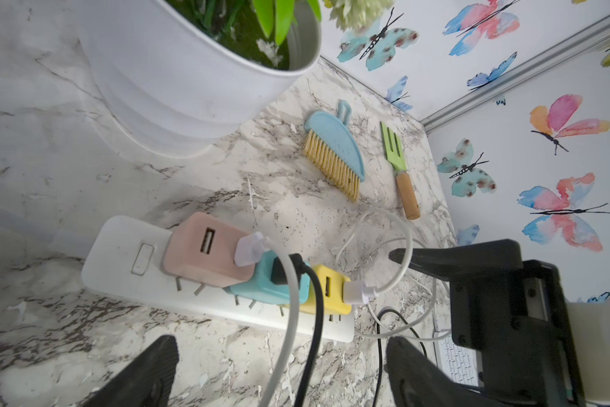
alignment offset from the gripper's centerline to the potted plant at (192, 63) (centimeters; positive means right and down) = [-3.6, -9.6]
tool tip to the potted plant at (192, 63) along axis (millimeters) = 49
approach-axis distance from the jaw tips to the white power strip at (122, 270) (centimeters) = 4.0
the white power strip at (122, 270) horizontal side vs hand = left
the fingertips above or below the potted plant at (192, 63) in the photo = below
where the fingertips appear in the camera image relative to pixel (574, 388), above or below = above
